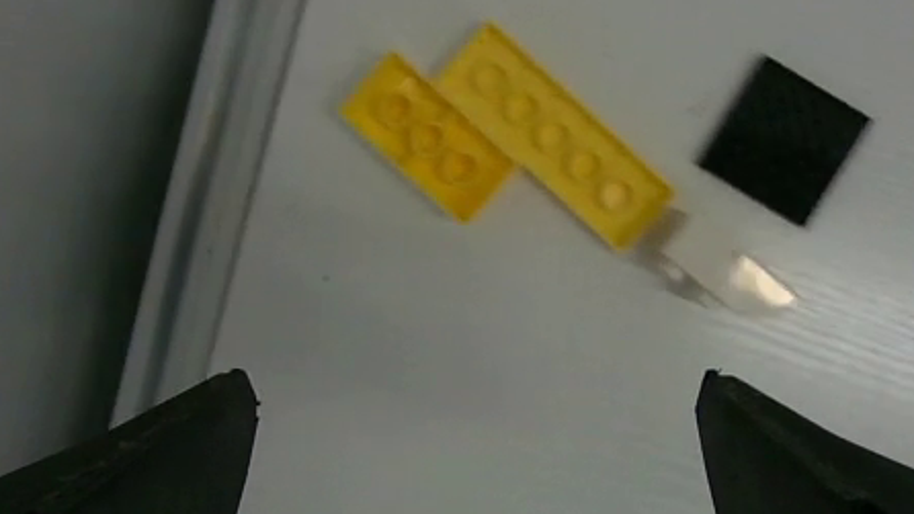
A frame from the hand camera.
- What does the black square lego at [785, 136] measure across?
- Approximately 4.7 cm.
